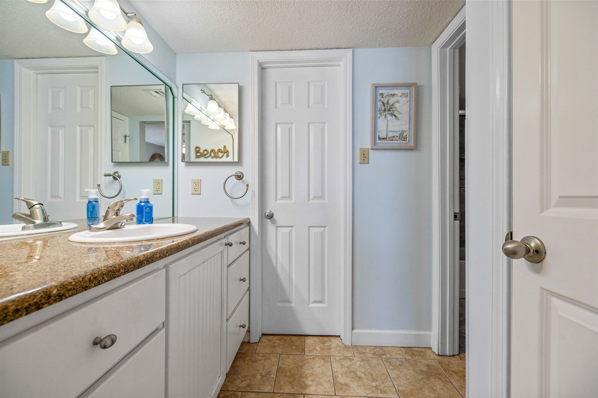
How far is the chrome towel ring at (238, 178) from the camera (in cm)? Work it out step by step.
Endpoints: (229, 175), (241, 198)
Actual size ≈ 18.4 cm
Apparent size = sqrt((241 - 229)^2 + (198 - 175)^2) = 26 px
Focal length ≈ 240 px
Distance = focal length * actual size / apparent size = 240 * 18.4 / 26 = 169.8 cm
